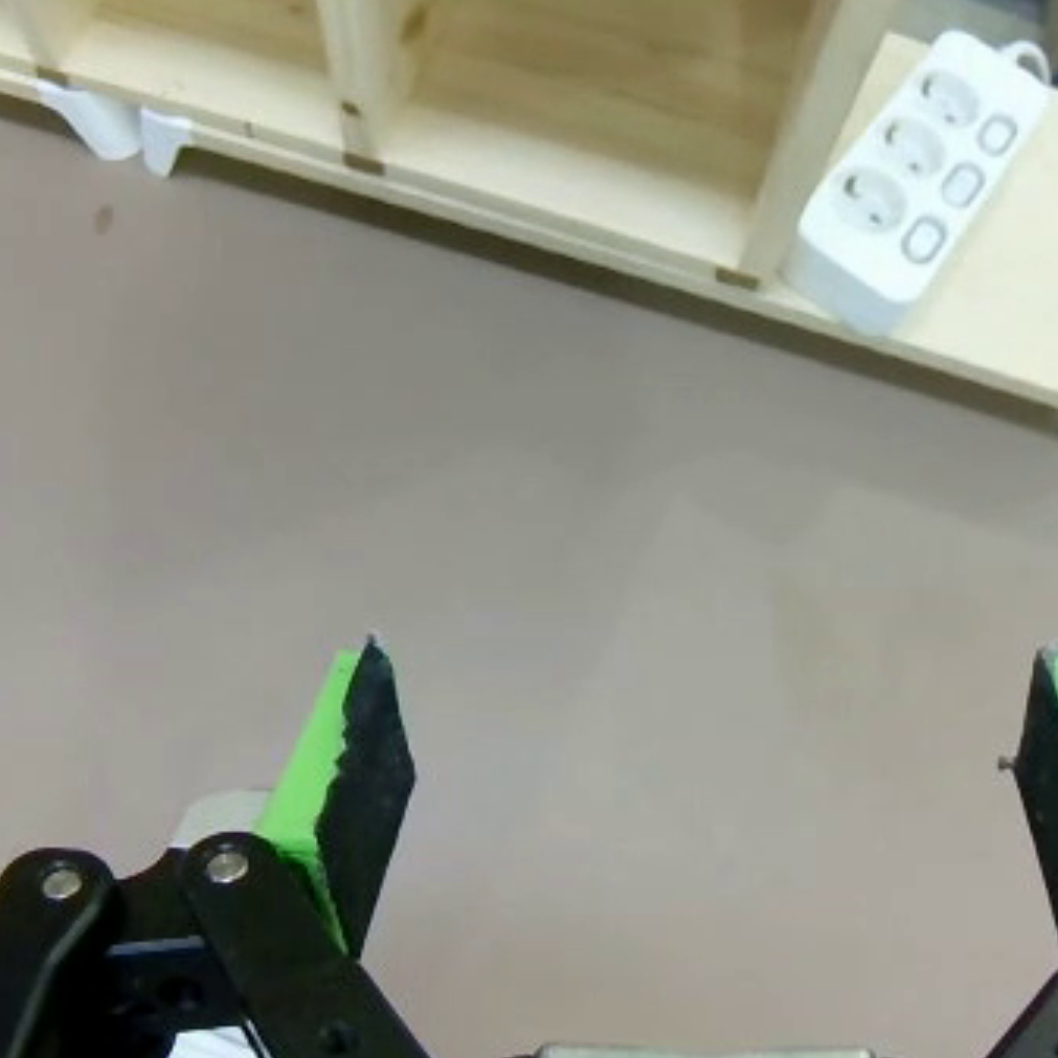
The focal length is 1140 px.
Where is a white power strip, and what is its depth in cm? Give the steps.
Pixel: (886, 224)
Edge pixels: (864, 132), (977, 211)
Size in pixels = sqrt((977 - 864)^2 + (211 - 132)^2) = 138 px
Actual size ≈ 7.0 cm
Depth = focal length * actual size / size in pixels = 1140 * 7.0 / 138 = 57.8 cm
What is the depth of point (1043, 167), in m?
0.613
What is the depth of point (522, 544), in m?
0.536
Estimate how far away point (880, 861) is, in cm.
49.6
